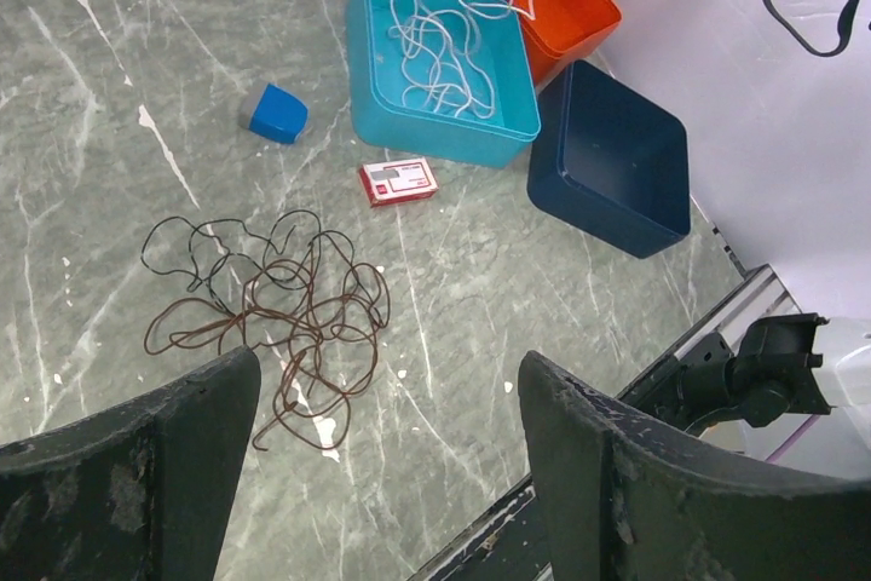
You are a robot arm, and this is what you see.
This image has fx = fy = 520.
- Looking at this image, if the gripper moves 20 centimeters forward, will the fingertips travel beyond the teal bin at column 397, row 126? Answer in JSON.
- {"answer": false}
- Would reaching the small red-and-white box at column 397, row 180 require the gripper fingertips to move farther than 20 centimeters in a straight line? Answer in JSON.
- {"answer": true}
